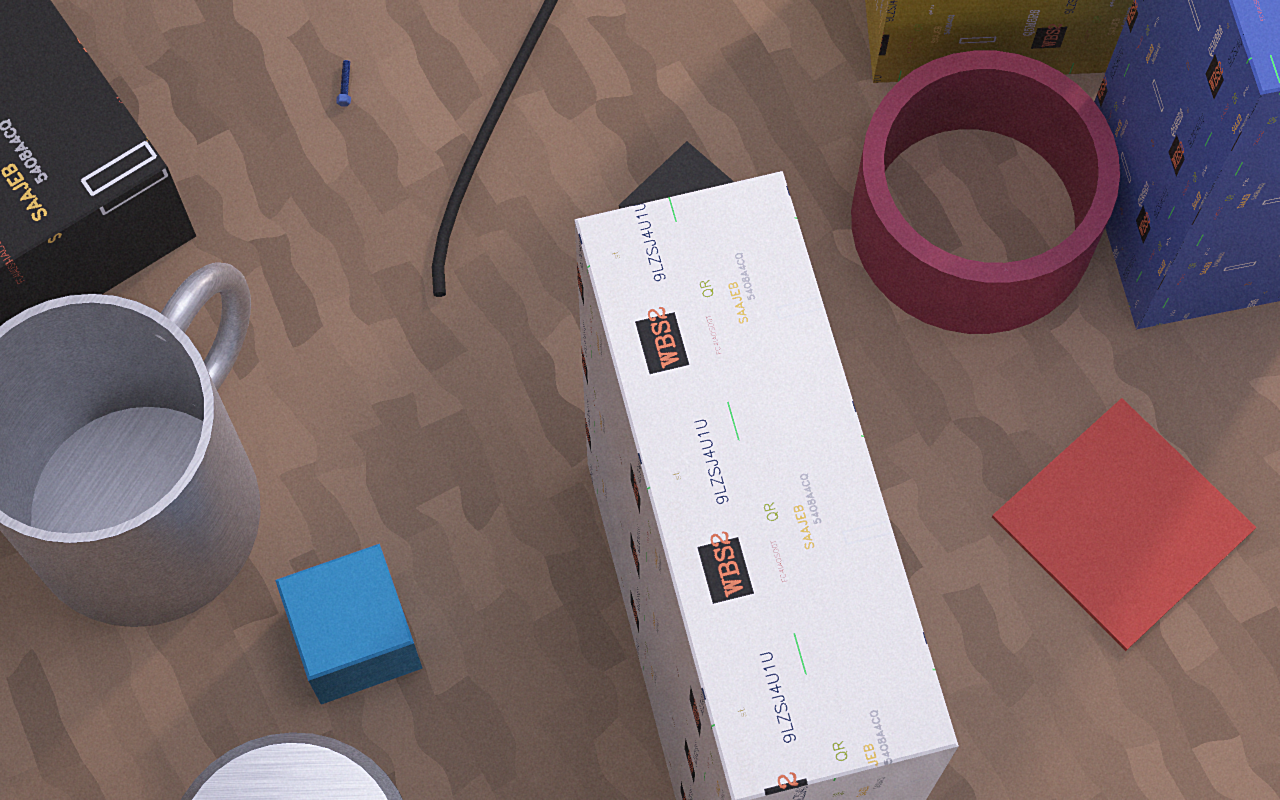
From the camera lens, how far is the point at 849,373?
87.2 centimetres

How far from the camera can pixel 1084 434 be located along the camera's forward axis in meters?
0.861

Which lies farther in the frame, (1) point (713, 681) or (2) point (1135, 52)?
(2) point (1135, 52)

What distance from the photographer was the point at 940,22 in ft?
2.856

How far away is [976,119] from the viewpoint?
899mm

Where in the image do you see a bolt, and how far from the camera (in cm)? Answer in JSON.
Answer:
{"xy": [343, 94], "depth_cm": 90.5}

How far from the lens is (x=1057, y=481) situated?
2.805 feet

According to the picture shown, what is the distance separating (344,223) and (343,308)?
0.112 ft

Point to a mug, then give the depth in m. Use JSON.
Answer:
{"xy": [125, 449], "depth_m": 0.857}

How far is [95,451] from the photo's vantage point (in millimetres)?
857

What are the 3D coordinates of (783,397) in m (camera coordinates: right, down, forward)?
(0.038, -0.001, 0.643)

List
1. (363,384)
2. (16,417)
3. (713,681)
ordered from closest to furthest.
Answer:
(713,681) < (16,417) < (363,384)

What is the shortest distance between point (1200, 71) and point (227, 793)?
1.222ft

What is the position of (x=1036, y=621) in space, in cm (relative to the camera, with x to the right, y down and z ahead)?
(13.9, 7.8, 84.0)

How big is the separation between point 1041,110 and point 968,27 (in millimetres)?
40

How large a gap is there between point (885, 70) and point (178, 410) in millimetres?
291

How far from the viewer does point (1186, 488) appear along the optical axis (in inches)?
33.63

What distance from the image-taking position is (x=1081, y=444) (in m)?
0.860

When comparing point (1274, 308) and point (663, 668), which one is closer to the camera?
point (663, 668)
